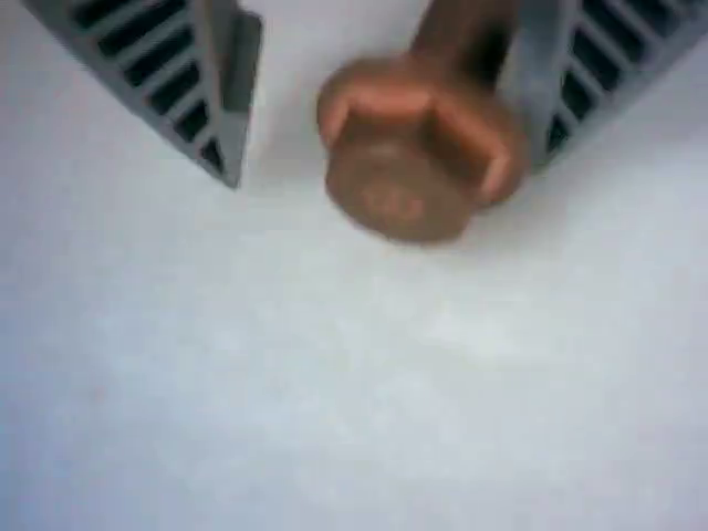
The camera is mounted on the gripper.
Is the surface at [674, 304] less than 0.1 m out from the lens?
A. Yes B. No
B
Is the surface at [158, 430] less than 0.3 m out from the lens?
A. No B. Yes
B
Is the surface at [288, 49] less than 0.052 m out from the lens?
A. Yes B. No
B
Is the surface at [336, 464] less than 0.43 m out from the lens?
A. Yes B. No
A
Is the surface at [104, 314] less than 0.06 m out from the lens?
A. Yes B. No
B
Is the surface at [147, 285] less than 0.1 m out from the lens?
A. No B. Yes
A
